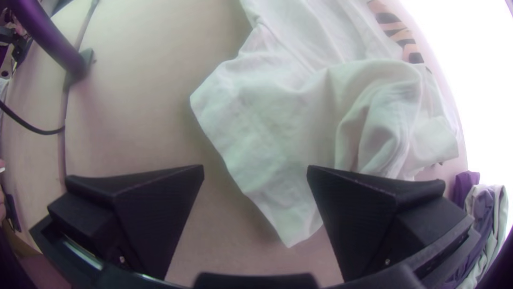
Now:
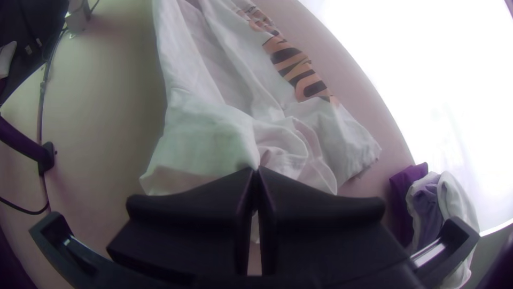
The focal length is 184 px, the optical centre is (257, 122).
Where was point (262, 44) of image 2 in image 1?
[366, 1]
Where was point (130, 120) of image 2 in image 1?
[220, 27]
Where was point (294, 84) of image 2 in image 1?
[402, 46]
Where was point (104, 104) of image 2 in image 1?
[184, 9]
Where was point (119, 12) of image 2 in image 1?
out of view
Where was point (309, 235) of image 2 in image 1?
on the gripper
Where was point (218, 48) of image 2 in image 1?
out of view
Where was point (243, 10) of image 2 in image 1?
out of view
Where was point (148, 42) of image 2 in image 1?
out of view
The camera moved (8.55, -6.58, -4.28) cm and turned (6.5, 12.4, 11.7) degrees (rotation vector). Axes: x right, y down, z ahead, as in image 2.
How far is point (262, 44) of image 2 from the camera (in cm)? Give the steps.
In image 1: (366, 1)
Lens distortion: too large to triangulate
Depth ~ 33.5 cm
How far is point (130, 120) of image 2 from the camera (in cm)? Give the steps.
In image 1: (220, 27)
Lens distortion: too large to triangulate
Depth ~ 21.7 cm
